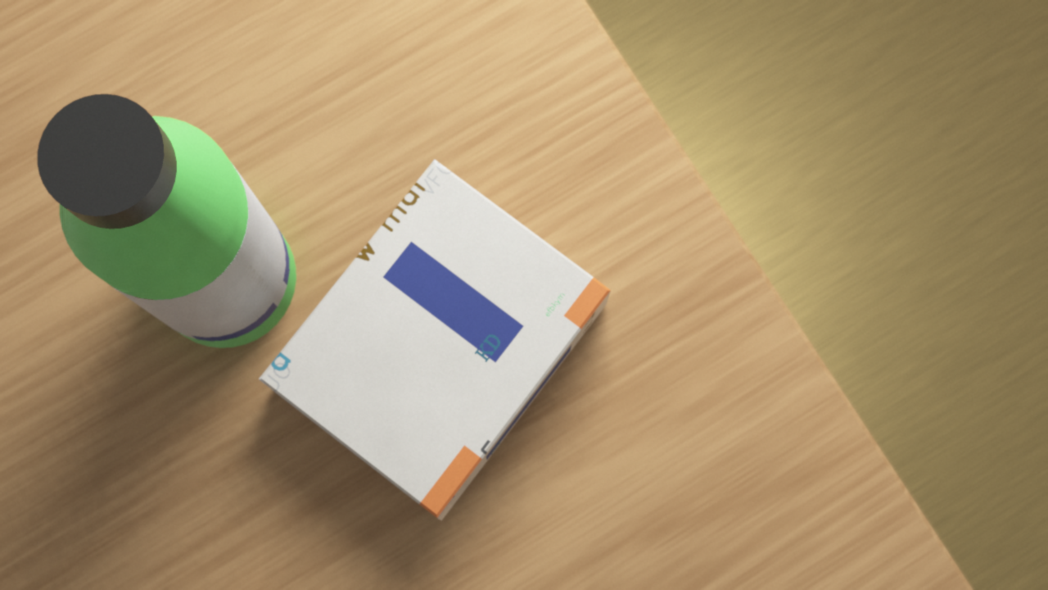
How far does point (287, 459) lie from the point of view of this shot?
Approximately 18.7 inches
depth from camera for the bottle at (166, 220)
Approximately 14.2 inches
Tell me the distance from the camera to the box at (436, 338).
Approximately 17.9 inches
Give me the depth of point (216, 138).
Approximately 19.5 inches
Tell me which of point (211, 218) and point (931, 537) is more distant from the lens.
Point (931, 537)
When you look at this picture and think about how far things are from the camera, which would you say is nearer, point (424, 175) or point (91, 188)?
Point (91, 188)
